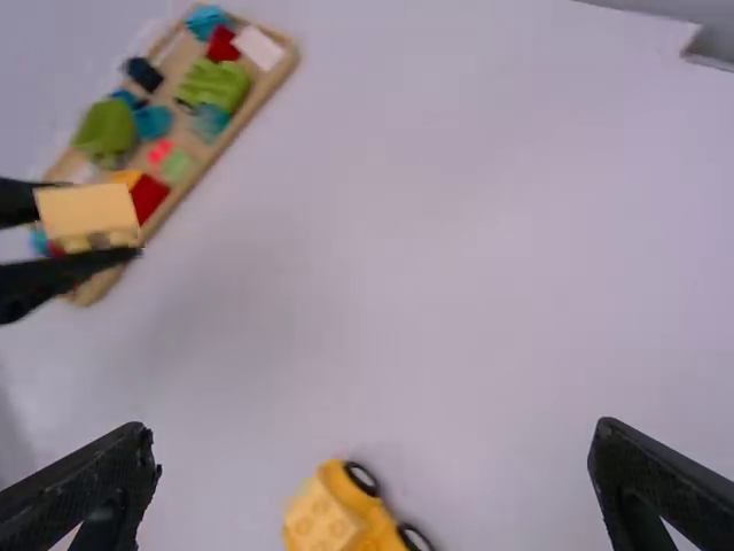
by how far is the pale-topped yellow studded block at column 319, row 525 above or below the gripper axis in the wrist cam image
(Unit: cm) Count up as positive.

-16.2

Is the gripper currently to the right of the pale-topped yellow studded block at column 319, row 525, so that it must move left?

yes

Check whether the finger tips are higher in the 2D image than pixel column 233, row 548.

yes

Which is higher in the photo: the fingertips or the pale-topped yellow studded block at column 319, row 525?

the fingertips

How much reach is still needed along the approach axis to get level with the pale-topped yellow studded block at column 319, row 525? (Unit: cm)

9.7

